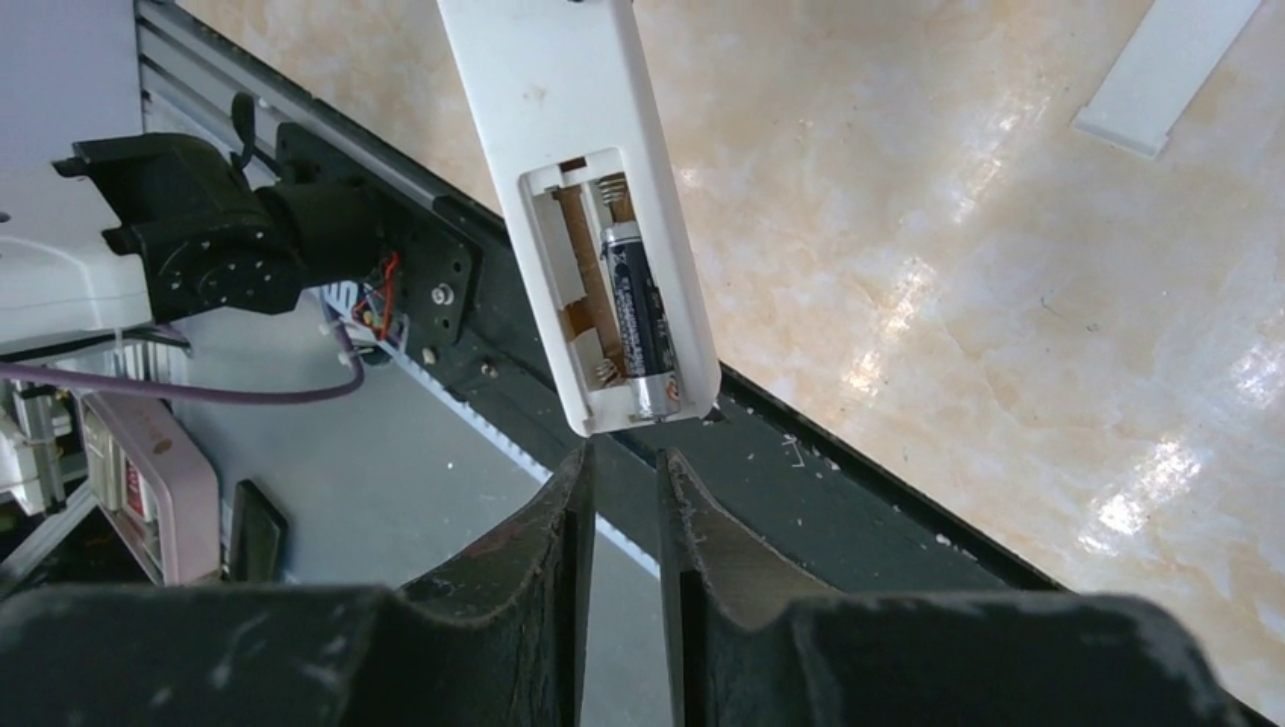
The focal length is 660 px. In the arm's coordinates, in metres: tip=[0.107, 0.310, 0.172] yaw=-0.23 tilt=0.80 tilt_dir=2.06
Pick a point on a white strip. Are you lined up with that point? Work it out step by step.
White strip: pixel (1170, 61)
Where the gripper would land, going straight down: (846, 321)
Error right in the picture ≈ 0.093 m
Error up in the picture ≈ 0.096 m
Picture right, in the arm's axes = (cos(yaw), sin(yaw)) = (cos(-0.23), sin(-0.23)) = (0.974, -0.228)
Picture up, in the arm's axes = (-sin(yaw), cos(yaw)) = (0.228, 0.974)
Move = error right * picture right + error up * picture up = 0.093 * (0.974, -0.228) + 0.096 * (0.228, 0.974) = (0.112, 0.072) m
Goal = tip + move = (0.107, 0.310) + (0.112, 0.072) = (0.219, 0.382) m
Length of the move = sqrt(0.112^2 + 0.072^2) = 0.133 m
Lined up (within 0.02 m)? 0.133 >= 0.02, so no
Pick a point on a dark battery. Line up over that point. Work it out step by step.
Dark battery: pixel (640, 309)
Where the gripper would land, going straight down: (846, 321)
Error right in the picture ≈ 0.002 m
Error up in the picture ≈ 0.034 m
Picture right, in the arm's axes = (cos(yaw), sin(yaw)) = (cos(-0.23), sin(-0.23)) = (0.974, -0.228)
Picture up, in the arm's axes = (-sin(yaw), cos(yaw)) = (0.228, 0.974)
Move = error right * picture right + error up * picture up = 0.002 * (0.974, -0.228) + 0.034 * (0.228, 0.974) = (0.010, 0.033) m
Goal = tip + move = (0.107, 0.310) + (0.010, 0.033) = (0.117, 0.343) m
Length of the move = sqrt(0.010^2 + 0.033^2) = 0.034 m
Lined up before moving (within 0.02 m)? 0.034 >= 0.02, so no
